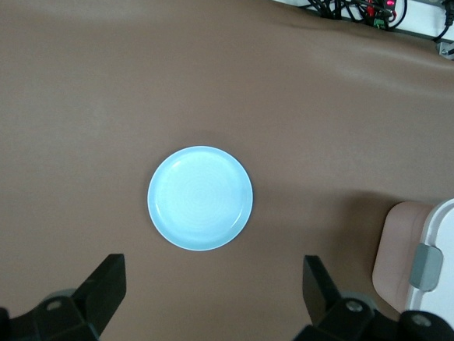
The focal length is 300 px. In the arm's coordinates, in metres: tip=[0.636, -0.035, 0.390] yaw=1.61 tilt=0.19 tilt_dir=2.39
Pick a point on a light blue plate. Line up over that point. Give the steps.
Light blue plate: pixel (200, 193)
Spot straight below the gripper: (198, 202)
Error right in the image ≈ 0.003 m
Error up in the image ≈ 0.017 m
Image right, in the arm's axes = (cos(yaw), sin(yaw)) = (cos(1.61), sin(1.61)) = (-0.039, 0.999)
Image up, in the arm's axes = (-sin(yaw), cos(yaw)) = (-0.999, -0.039)
Move = error right · image right + error up · image up = 0.003 · (-0.039, 0.999) + 0.017 · (-0.999, -0.039) = (-0.017, 0.002) m
Target = tip + move = (0.636, -0.035) + (-0.017, 0.002) = (0.619, -0.033) m
Distance to move = √((-0.017)² + 0.002²) = 0.017 m
Lined up before moving (within 0.02 m)? 0.017 < 0.02, so yes
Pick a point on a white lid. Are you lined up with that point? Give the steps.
White lid: pixel (451, 230)
Spot straight below the gripper: (198, 202)
Error right in the image ≈ 0.371 m
Error up in the image ≈ -0.040 m
Image right, in the arm's axes = (cos(yaw), sin(yaw)) = (cos(1.61), sin(1.61)) = (-0.039, 0.999)
Image up, in the arm's axes = (-sin(yaw), cos(yaw)) = (-0.999, -0.039)
Move = error right · image right + error up · image up = 0.371 · (-0.039, 0.999) + (-0.040) · (-0.999, -0.039) = (0.025, 0.372) m
Target = tip + move = (0.636, -0.035) + (0.025, 0.372) = (0.661, 0.337) m
Distance to move = √(0.025² + 0.372²) = 0.373 m
Lined up (within 0.02 m)? 0.373 ≥ 0.02, so no
